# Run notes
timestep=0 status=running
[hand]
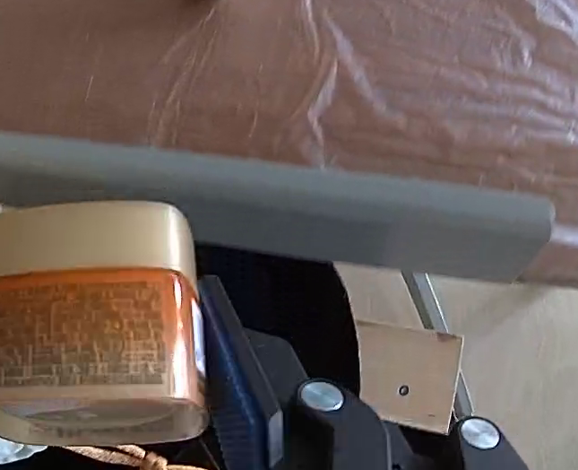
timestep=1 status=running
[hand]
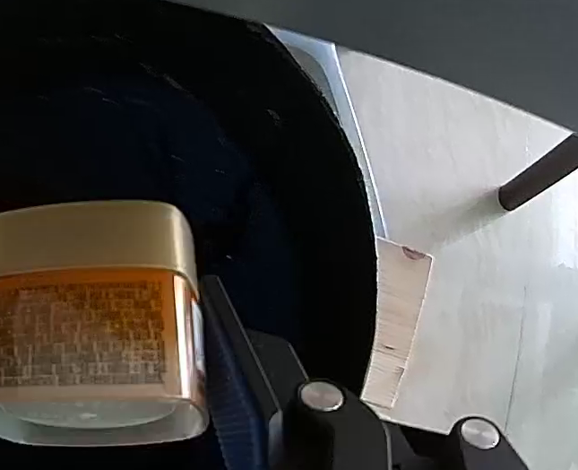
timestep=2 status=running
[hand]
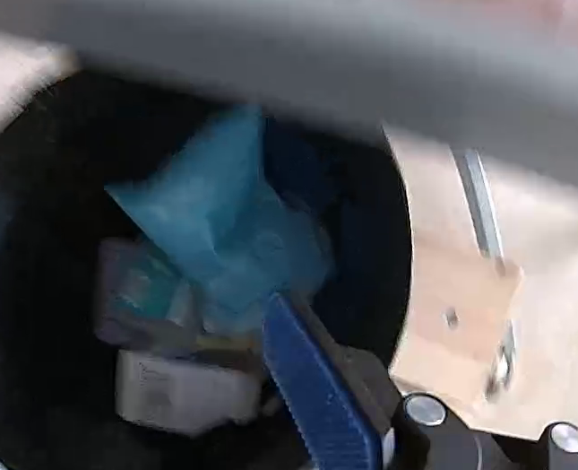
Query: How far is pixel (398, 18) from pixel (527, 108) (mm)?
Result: 41 mm
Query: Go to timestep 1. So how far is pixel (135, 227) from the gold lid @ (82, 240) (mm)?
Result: 9 mm
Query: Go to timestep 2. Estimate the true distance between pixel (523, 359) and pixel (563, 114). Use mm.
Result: 947 mm
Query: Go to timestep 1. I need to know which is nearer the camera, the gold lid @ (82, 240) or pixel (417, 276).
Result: The gold lid @ (82, 240)
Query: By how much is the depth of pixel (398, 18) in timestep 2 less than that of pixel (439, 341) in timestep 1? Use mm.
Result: 876 mm
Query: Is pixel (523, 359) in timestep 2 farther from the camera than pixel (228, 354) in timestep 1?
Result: Yes
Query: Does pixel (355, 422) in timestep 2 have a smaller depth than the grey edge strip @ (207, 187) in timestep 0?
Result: Yes
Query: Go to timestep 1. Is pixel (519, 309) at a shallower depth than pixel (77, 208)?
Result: No
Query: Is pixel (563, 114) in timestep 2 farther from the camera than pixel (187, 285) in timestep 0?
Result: Yes
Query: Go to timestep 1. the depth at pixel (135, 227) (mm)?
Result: 91 mm
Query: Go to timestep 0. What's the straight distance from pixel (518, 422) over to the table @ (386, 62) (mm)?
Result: 1000 mm
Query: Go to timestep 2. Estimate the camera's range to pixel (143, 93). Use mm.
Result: 286 mm
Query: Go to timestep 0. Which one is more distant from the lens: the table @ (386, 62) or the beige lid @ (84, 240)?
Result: The table
